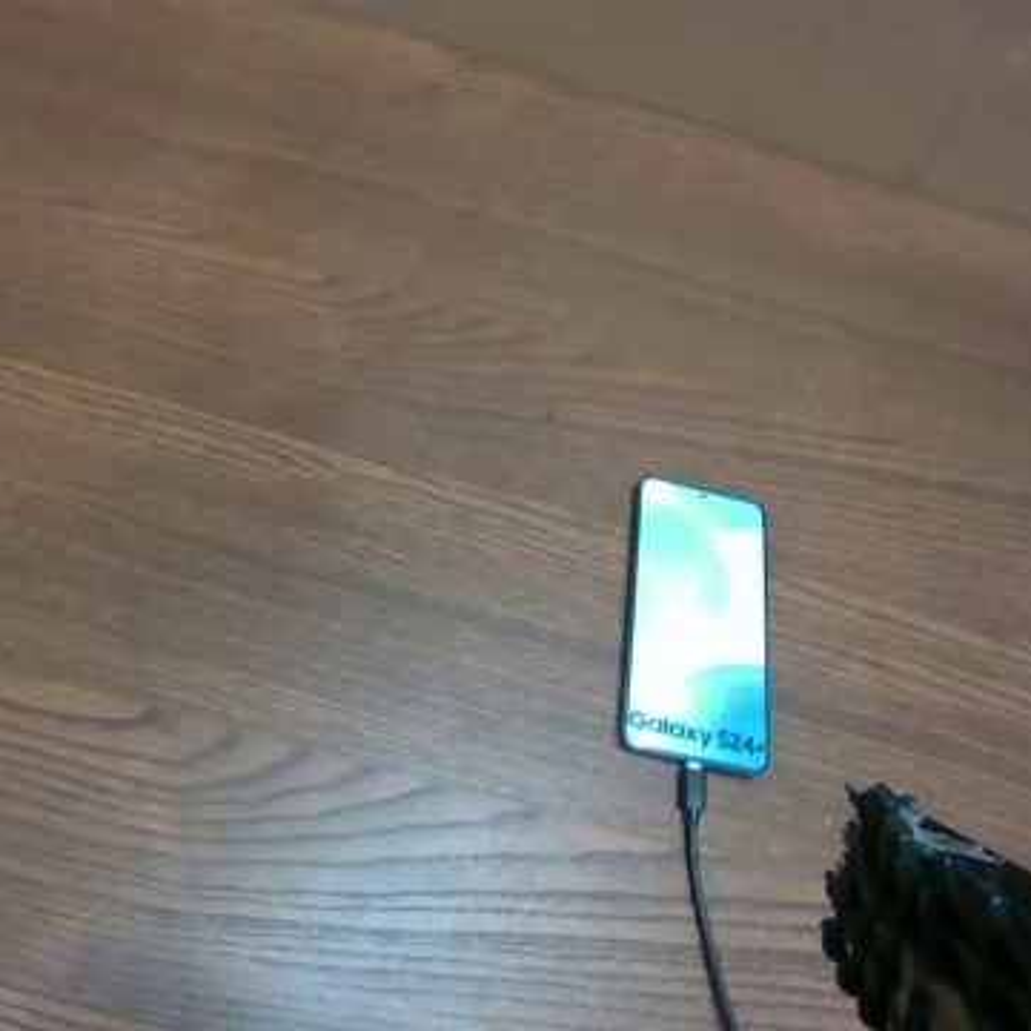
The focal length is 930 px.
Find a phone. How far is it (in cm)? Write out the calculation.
Location: (700, 671)
Endpoints: (628, 623), (765, 630)
Span in the image = sqrt((765 - 628)**2 + (630 - 623)**2) = 137 px
Physical span ~ 7.5 cm
Depth = focal length * physical span / span in the image = 930 * 7.5 / 137 = 50.9 cm
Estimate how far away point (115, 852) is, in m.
0.392
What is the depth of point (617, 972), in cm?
40.4
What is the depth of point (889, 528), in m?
0.550
